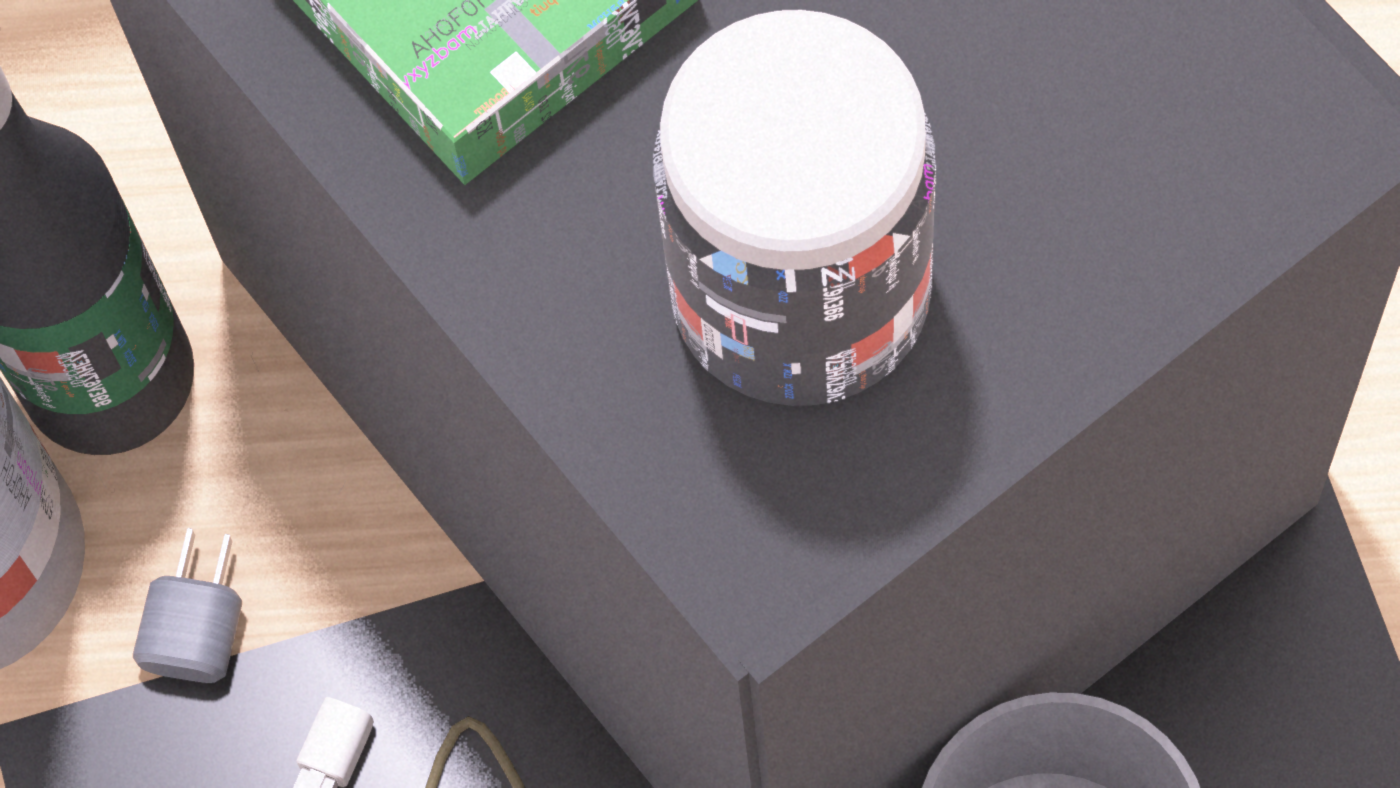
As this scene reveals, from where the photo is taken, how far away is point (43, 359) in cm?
115.3

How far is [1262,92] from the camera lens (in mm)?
957

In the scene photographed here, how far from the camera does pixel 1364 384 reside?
1.225 meters

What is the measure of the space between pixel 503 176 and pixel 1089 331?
158 millimetres

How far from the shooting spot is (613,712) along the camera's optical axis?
115.0 cm

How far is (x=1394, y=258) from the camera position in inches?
39.71

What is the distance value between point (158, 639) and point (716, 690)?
0.304 meters

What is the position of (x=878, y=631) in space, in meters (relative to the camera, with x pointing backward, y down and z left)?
(-0.946, 0.061, -0.046)

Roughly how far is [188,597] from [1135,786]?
1.023 feet

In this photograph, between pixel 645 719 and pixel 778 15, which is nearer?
pixel 778 15

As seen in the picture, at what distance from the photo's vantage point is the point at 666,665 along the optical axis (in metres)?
0.991

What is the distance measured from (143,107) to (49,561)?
0.184m

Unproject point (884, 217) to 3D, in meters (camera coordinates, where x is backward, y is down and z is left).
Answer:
(-0.841, -0.041, -0.042)

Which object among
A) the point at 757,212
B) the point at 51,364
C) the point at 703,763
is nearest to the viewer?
the point at 757,212

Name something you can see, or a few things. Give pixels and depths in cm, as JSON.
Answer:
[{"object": "jar", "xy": [796, 207], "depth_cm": 84.0}]

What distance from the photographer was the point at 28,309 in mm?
1114

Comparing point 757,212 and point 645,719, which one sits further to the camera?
point 645,719

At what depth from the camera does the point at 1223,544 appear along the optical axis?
115.7 cm
